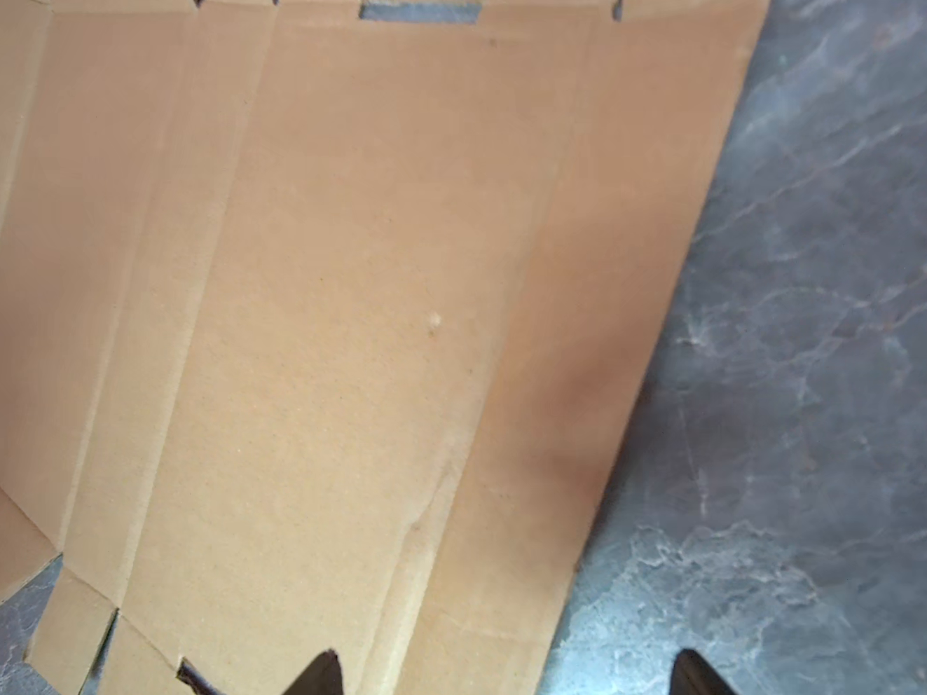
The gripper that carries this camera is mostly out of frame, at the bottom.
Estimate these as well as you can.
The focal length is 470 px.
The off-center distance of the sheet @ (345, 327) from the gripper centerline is 62 mm to the left.
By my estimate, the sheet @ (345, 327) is 185 mm from the camera.
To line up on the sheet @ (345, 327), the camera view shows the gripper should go up.
